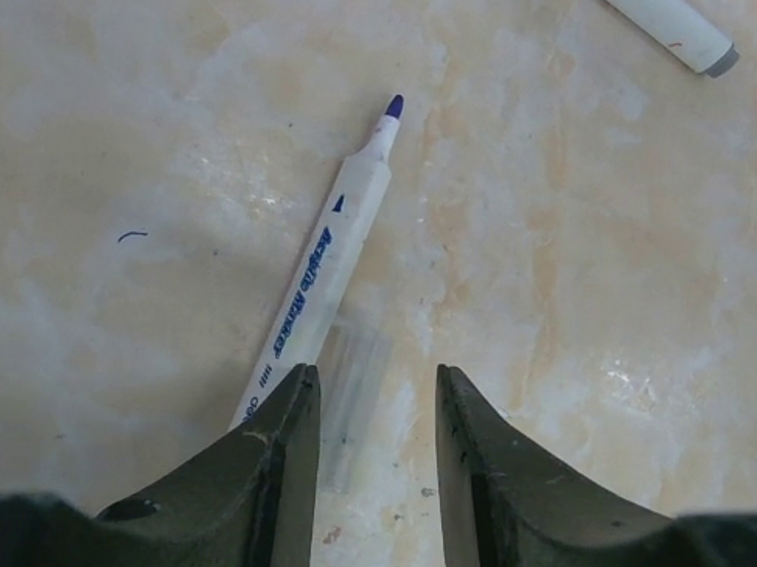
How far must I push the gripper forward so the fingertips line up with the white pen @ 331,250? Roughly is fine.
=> Approx. 3 cm
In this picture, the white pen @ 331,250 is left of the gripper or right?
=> Left
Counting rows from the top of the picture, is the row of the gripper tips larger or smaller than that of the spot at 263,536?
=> Smaller
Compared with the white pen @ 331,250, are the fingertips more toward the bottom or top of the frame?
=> Bottom
